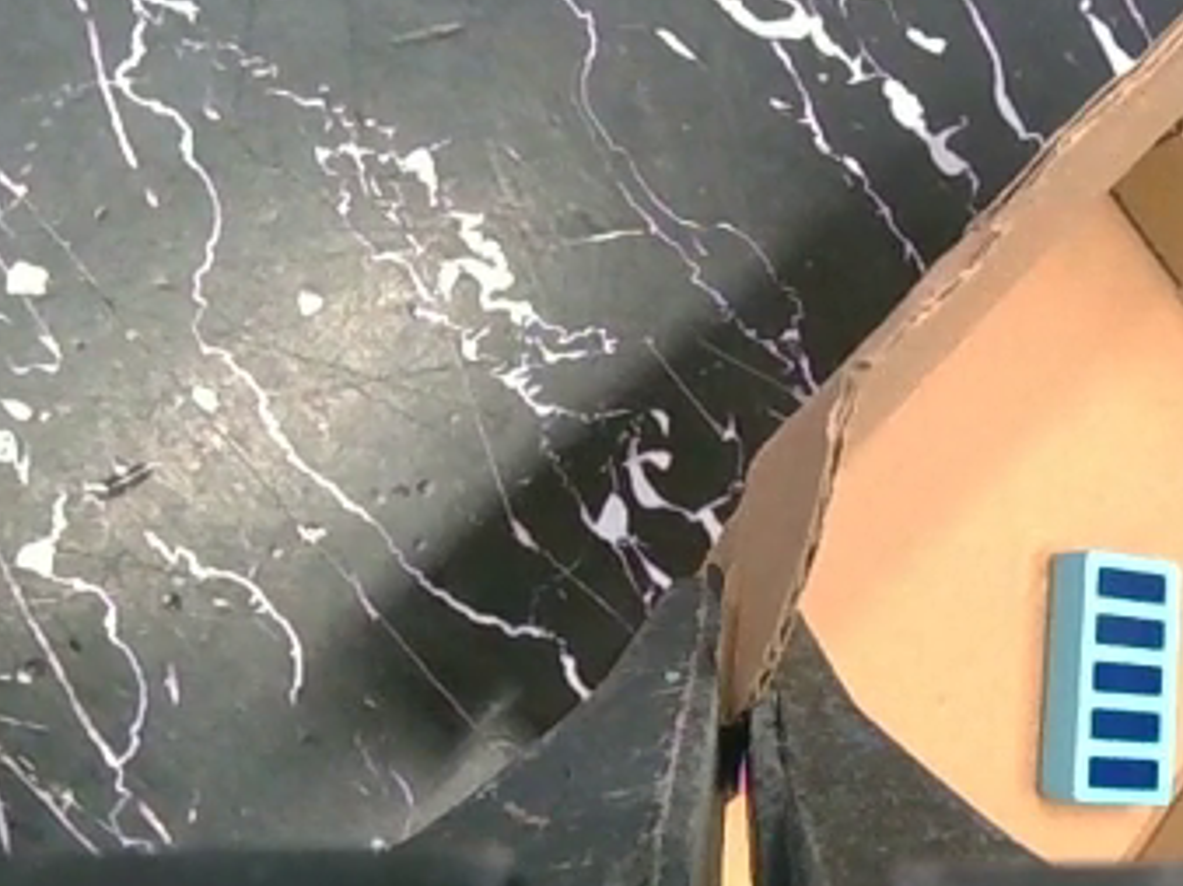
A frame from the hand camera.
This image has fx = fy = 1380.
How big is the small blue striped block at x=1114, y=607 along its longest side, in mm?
57
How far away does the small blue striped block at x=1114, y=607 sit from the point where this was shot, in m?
0.323
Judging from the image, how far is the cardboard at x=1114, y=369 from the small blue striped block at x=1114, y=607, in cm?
6.1
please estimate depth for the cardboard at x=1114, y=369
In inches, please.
13.5
